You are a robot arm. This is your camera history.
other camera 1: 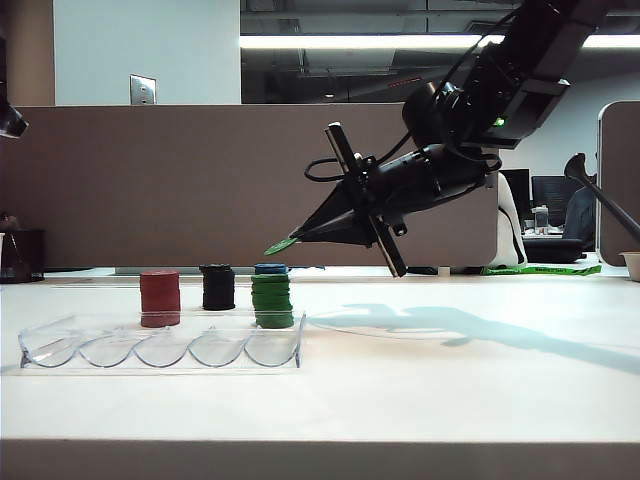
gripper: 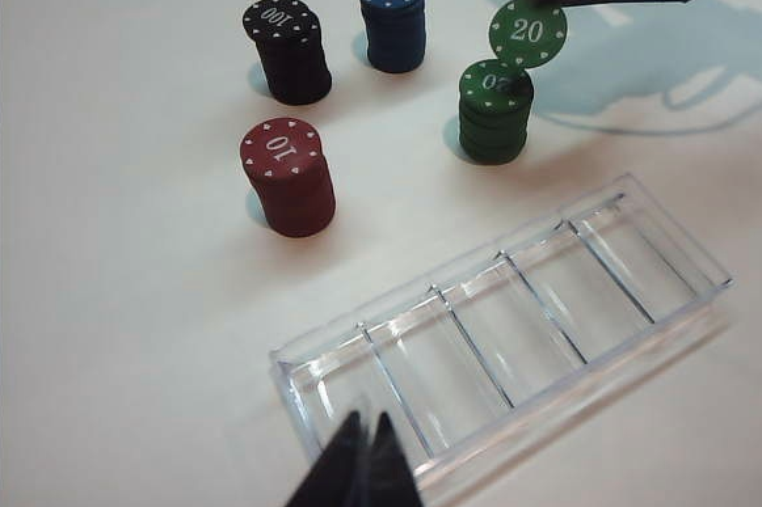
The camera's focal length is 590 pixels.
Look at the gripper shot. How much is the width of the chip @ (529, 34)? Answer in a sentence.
I'd put it at 3.7 cm.
